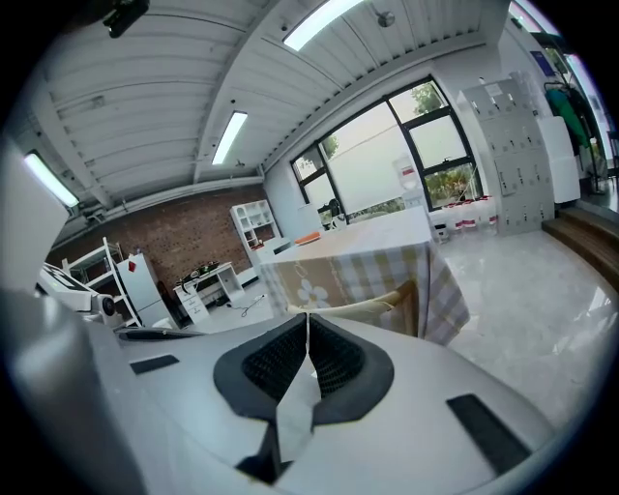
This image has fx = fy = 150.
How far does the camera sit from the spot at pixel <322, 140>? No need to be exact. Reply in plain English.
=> The spot at pixel <322, 140> lies at roughly 291 cm from the camera.
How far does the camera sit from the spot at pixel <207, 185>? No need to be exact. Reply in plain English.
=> The spot at pixel <207, 185> lies at roughly 283 cm from the camera.
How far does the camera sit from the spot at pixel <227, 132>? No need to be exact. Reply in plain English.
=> The spot at pixel <227, 132> lies at roughly 161 cm from the camera.
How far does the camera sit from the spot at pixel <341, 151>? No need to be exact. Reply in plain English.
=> The spot at pixel <341, 151> lies at roughly 275 cm from the camera.
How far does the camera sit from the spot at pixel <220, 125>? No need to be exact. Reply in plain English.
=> The spot at pixel <220, 125> lies at roughly 172 cm from the camera.
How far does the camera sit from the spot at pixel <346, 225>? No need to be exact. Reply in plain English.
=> The spot at pixel <346, 225> lies at roughly 93 cm from the camera.
